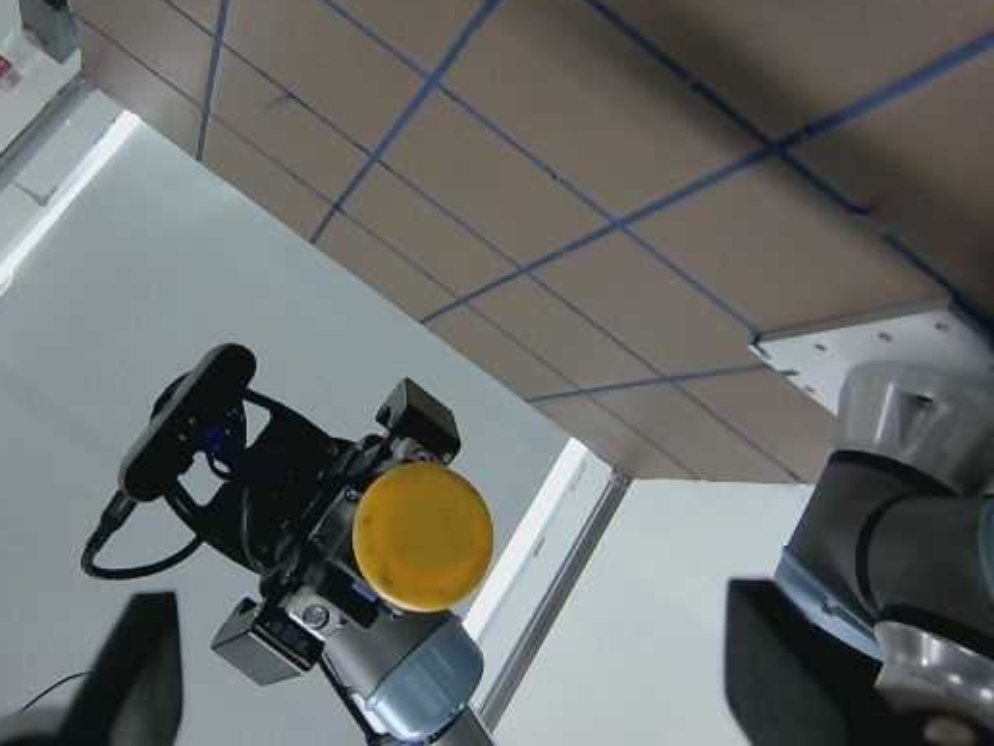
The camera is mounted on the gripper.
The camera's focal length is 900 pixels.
Is the breadth of the yellow button smaller than 0.098 m? (yes/no)
=> Yes.
